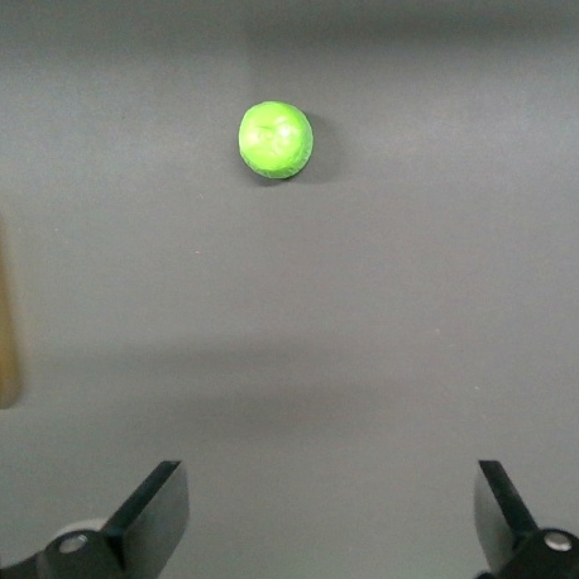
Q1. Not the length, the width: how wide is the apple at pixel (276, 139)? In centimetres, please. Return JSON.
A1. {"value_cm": 7.7}

